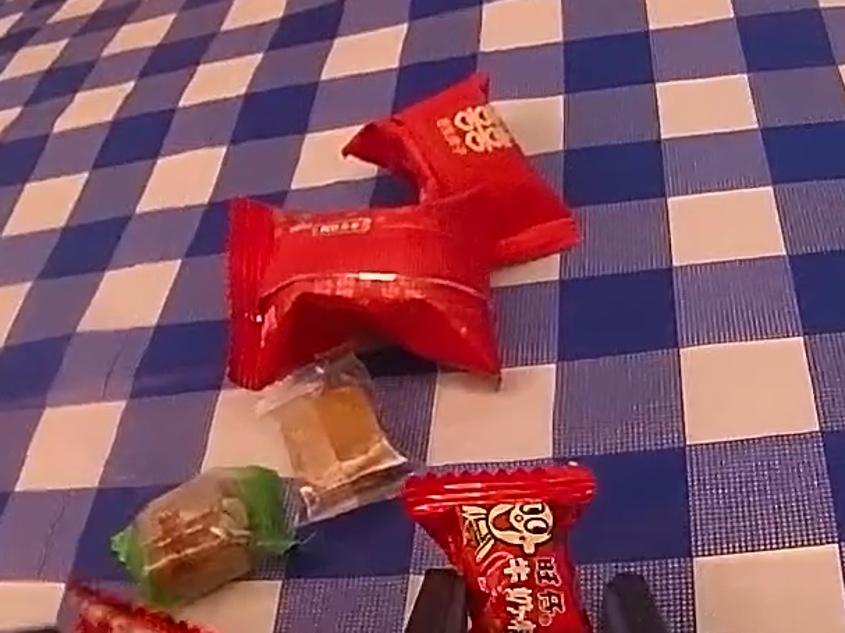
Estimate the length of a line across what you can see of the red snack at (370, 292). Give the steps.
Real size ≈ 6.0 cm
Endpoints: (228, 294), (487, 292)
Apparent size = sqrt((487 - 228)^2 + (294 - 292)^2) = 259 px
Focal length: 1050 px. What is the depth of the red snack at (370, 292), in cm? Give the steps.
Depth = focal length * real size / apparent size = 1050 * 6.0 / 259 = 24.3 cm
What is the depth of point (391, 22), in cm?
36.2
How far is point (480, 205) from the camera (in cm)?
25.4
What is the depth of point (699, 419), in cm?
22.0
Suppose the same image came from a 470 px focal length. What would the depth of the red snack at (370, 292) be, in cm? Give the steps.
Depth = focal length * real size / apparent size = 470 * 6.0 / 259 = 10.9 cm
